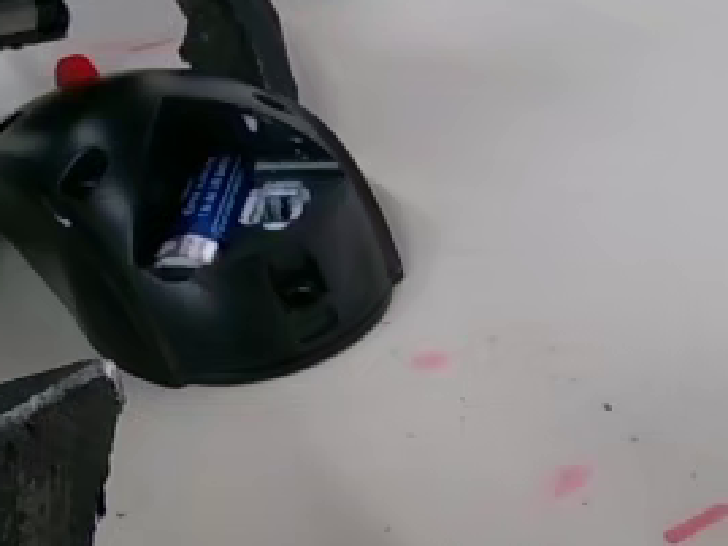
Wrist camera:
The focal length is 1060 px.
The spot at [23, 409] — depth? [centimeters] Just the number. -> 8.0
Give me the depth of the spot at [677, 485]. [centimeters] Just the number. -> 15.0
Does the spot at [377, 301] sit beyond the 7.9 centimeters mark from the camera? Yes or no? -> Yes.
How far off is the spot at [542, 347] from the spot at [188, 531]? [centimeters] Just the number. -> 6.7
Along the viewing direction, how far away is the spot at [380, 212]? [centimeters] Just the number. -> 20.4
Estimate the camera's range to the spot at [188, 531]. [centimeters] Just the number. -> 15.0
